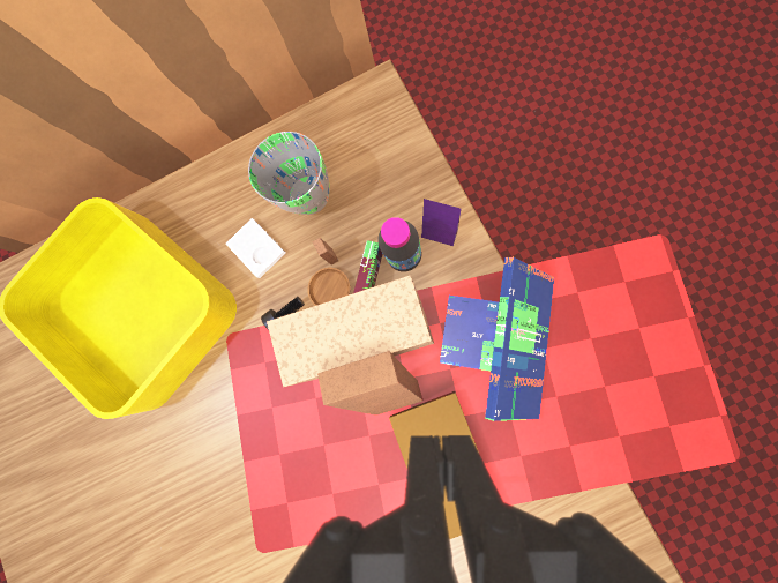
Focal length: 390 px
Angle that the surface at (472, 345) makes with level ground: 0°
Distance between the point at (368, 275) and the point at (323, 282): 7.5 cm
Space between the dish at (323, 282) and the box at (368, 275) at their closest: 1.1 cm
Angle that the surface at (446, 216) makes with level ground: 74°
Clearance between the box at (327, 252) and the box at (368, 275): 3.9 cm
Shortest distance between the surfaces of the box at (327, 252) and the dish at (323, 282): 0.5 cm
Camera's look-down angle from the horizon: 79°
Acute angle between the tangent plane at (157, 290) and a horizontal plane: 0°
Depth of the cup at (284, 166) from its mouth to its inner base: 8.4 cm
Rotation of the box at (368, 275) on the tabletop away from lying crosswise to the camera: 76°
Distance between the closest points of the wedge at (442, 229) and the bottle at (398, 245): 0.9 cm
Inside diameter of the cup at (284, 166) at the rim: 8.5 cm
